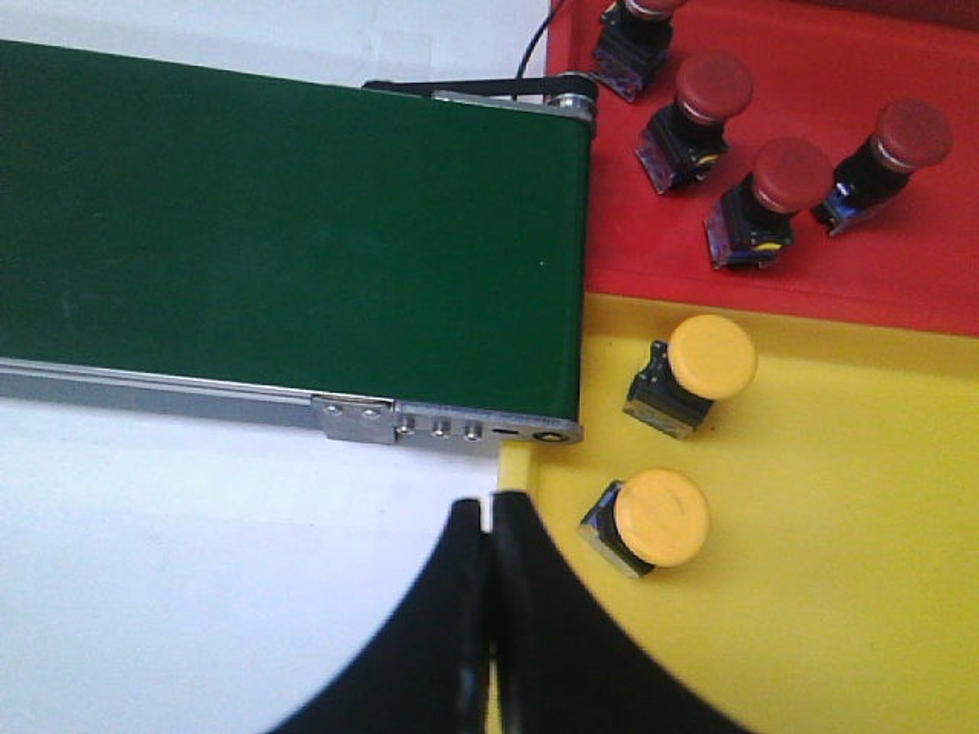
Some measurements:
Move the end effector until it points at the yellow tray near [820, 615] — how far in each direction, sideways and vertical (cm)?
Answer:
Right 15.5 cm; down 17.4 cm.
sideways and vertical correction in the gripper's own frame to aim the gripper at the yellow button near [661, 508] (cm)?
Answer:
Right 6.5 cm; down 9.2 cm.
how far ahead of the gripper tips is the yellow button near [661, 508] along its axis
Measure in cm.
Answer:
15.9 cm.
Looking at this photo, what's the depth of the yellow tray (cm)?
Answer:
36.1 cm.
